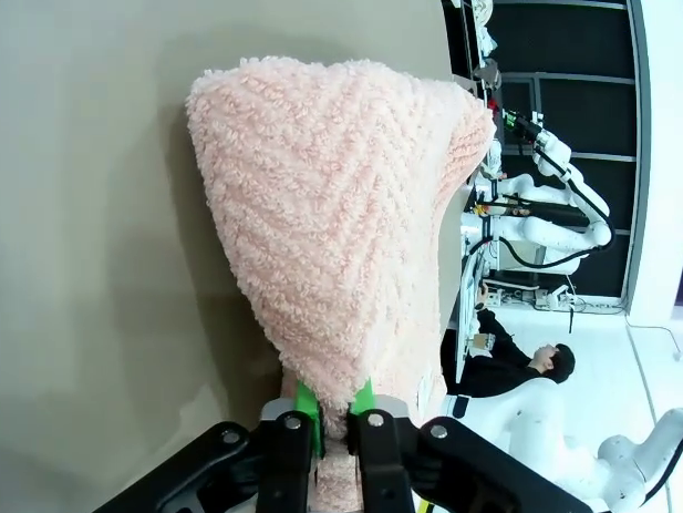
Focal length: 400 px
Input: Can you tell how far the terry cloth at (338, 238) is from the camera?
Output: About 11.4 centimetres.
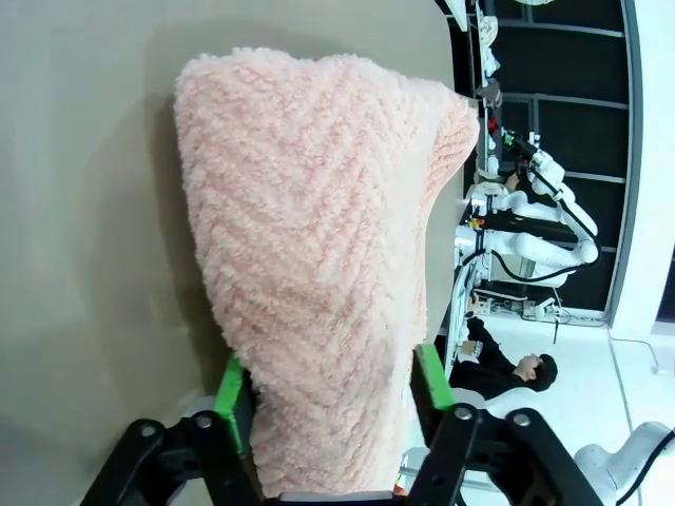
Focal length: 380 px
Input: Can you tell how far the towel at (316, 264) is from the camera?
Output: About 12.0 centimetres.
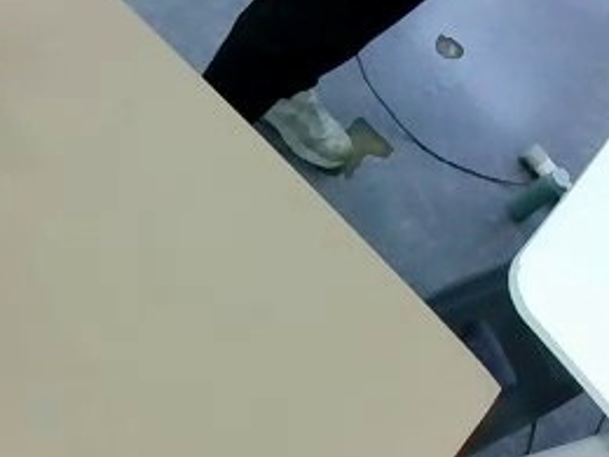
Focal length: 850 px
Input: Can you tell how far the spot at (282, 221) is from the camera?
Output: About 74.0 centimetres.
